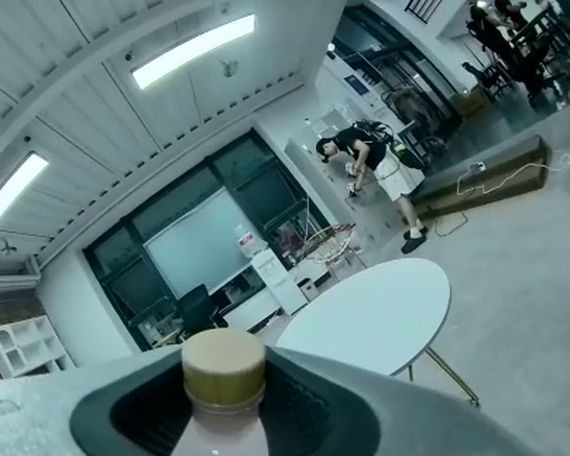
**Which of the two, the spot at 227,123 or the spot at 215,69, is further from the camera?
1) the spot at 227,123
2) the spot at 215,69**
1) the spot at 227,123

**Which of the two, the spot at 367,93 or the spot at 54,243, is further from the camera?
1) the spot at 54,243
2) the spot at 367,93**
2) the spot at 367,93

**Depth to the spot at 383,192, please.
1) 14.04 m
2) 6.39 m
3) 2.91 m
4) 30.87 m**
3) 2.91 m

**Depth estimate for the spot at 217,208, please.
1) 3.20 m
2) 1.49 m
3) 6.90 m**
1) 3.20 m

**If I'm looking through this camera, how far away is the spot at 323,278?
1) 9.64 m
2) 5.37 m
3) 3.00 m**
3) 3.00 m

